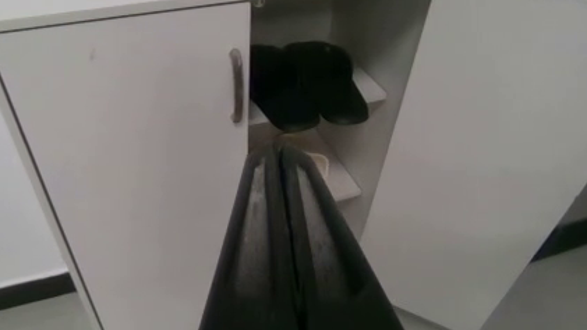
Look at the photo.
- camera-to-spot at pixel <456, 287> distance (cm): 88.5
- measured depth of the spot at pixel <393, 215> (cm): 83.9
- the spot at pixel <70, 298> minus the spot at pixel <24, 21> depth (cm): 68.4
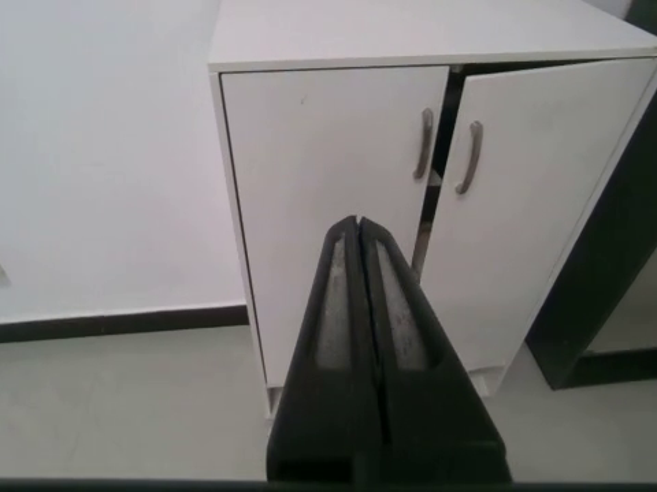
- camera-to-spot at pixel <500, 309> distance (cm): 86.9
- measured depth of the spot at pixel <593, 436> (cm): 108.3
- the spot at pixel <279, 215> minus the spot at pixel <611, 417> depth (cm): -49.5
